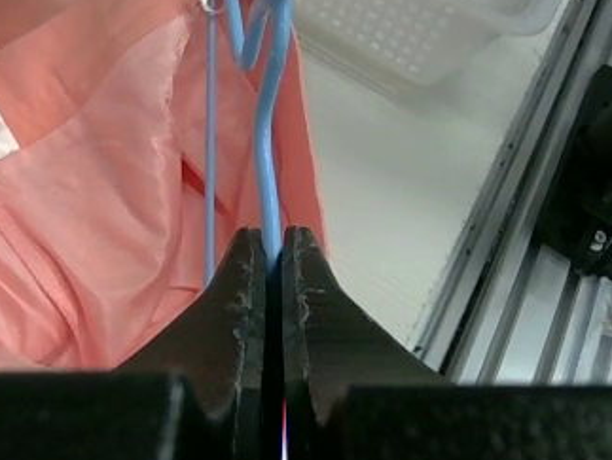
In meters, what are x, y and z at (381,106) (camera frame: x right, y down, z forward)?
(0.052, -0.086, 0.514)

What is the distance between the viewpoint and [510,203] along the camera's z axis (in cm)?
50.7

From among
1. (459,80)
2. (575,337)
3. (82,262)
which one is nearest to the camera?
(82,262)

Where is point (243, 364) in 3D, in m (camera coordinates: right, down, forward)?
(-0.007, 0.015, 0.086)

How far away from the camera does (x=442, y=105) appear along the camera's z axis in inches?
21.03

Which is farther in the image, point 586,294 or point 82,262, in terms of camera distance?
point 586,294

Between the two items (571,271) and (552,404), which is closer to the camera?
(552,404)

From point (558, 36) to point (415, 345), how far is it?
0.353 m

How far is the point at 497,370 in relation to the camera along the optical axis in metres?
0.432

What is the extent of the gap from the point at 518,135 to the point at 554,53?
0.399 ft

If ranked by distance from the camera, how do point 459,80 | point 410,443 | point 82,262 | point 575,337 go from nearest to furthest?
point 410,443, point 82,262, point 575,337, point 459,80

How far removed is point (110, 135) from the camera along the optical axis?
34.3cm

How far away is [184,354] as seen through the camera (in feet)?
0.288

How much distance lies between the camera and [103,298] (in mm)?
329

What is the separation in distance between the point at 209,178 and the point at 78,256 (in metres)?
0.073

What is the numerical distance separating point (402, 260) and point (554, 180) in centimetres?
14.2

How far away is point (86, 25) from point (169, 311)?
0.452ft

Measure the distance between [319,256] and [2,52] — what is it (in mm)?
263

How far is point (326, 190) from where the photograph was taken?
18.12 inches

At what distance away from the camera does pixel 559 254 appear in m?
0.492

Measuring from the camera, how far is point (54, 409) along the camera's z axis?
0.036 metres

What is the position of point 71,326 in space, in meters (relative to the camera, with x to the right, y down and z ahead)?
(-0.101, 0.041, 0.326)

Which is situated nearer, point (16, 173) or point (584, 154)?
point (16, 173)
